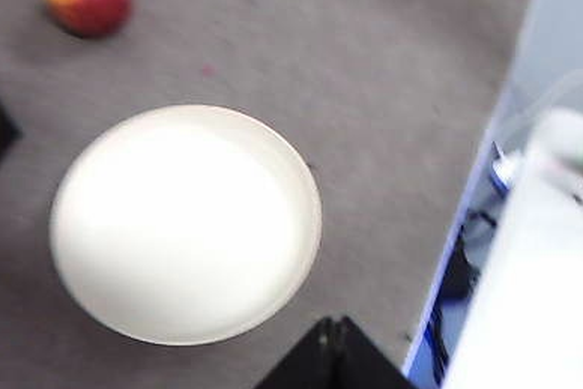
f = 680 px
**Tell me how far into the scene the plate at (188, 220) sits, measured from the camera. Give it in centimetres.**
Roughly 54.1 centimetres

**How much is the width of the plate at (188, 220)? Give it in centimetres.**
Roughly 20.7 centimetres

